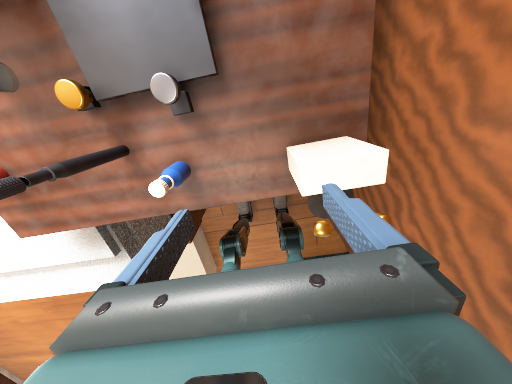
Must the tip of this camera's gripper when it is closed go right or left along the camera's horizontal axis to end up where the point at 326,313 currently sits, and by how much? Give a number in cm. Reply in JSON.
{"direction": "right", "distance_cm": 1.8}

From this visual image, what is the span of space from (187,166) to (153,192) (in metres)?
0.101

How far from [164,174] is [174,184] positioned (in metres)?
0.024

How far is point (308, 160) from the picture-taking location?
0.862 ft

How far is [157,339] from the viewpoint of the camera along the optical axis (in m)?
0.050

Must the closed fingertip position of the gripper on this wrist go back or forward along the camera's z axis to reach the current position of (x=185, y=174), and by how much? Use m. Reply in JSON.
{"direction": "forward", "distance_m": 0.208}

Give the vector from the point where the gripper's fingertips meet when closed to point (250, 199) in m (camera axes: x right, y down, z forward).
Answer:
(-0.012, 0.004, 0.269)

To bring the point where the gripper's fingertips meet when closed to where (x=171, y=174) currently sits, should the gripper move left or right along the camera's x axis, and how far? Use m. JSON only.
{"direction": "left", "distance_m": 0.153}

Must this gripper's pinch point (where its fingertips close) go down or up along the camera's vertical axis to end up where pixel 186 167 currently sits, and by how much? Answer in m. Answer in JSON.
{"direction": "up", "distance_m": 0.063}

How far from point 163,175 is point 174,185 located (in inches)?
1.07

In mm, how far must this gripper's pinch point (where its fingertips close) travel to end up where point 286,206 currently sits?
1068

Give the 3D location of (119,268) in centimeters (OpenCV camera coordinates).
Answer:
(-51.4, 28.8, 68.1)

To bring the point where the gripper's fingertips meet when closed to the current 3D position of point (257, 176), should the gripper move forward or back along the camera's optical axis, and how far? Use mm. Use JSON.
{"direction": "forward", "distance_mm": 244}

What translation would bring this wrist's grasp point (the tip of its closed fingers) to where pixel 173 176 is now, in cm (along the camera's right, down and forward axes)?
(-15.0, -4.1, 17.8)

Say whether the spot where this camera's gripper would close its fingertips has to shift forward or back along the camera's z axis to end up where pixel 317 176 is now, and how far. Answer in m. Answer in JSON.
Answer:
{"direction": "forward", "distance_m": 0.105}

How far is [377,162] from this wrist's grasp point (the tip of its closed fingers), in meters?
0.199

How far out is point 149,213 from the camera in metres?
0.441

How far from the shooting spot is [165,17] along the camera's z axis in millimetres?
268

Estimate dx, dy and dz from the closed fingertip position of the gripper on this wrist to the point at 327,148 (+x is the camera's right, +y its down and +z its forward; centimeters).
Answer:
(12.0, -8.5, 14.9)

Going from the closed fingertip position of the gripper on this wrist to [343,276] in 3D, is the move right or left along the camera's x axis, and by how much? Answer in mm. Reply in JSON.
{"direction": "right", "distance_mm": 27}
